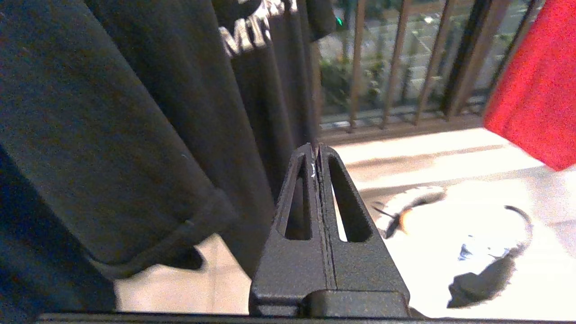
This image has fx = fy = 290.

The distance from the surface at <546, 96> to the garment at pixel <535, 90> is 0.02 m.
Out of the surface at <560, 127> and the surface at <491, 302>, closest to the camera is the surface at <560, 127>.
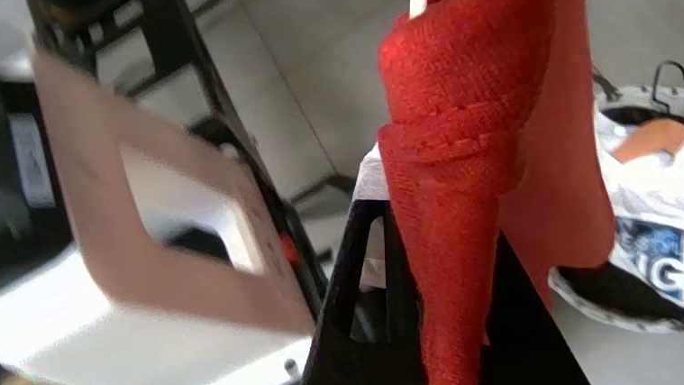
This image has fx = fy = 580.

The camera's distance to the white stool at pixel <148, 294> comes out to 0.28 m.
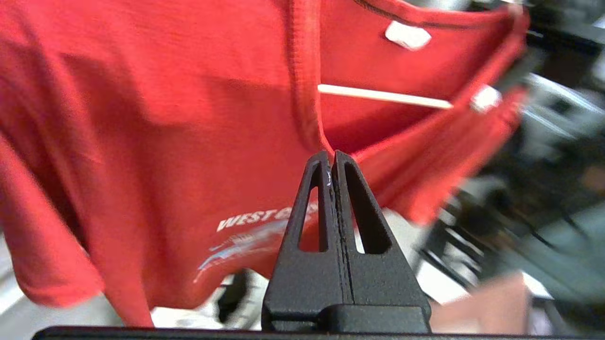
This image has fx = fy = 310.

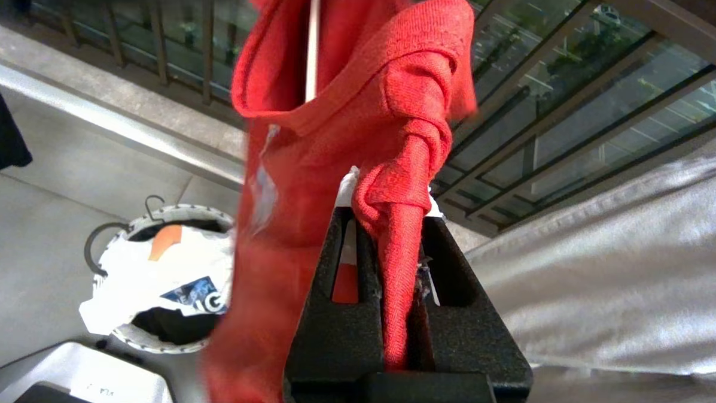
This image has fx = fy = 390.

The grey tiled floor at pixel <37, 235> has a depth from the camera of 1.20 m.
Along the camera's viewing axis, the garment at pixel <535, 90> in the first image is 0.60 m out.
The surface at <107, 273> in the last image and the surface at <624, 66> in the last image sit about 1.19 m from each other.
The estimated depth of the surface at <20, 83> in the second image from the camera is 0.28 m.
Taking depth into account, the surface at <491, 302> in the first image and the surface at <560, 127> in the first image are 0.45 m apart.
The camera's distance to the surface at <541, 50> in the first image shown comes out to 0.56 m.
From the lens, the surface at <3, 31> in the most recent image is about 1.12 m away.
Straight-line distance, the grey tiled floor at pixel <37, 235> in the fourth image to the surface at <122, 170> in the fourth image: 0.31 m.
